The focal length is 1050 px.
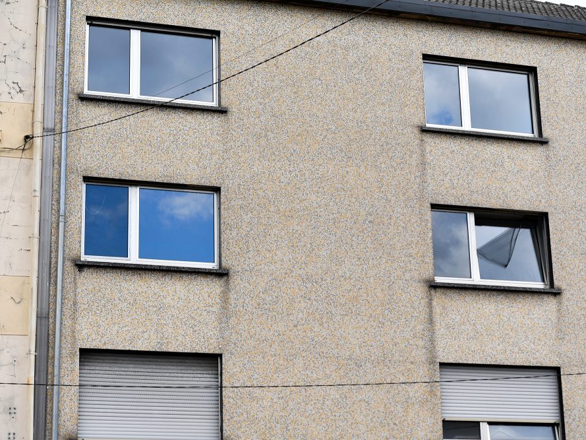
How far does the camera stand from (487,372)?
14.9 m

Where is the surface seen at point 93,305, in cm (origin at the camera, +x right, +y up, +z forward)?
(-258, -110, 1361)

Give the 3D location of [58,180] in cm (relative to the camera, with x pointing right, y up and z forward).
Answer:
(-312, 53, 1401)

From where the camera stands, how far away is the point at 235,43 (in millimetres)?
15535

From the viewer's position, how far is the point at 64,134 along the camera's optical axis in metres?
14.3

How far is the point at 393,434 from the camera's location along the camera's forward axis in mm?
14117

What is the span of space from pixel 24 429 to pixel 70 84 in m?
4.80

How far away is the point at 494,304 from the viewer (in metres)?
15.1

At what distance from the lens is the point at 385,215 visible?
15.1 meters

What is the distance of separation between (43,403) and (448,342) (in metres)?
5.59

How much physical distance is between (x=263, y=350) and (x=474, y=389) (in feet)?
10.3

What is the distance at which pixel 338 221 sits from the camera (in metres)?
14.9

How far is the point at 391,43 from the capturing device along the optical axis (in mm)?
16232

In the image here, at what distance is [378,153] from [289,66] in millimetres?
1845

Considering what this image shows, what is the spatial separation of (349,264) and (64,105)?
14.8 feet

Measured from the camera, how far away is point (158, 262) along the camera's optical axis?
14.3 m

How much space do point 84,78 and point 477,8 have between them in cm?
636

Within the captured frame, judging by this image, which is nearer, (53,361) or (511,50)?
(53,361)

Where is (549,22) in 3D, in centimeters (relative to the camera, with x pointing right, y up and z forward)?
(415, 320, 1693)

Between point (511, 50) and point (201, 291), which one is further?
point (511, 50)

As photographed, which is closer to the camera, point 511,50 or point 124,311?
point 124,311
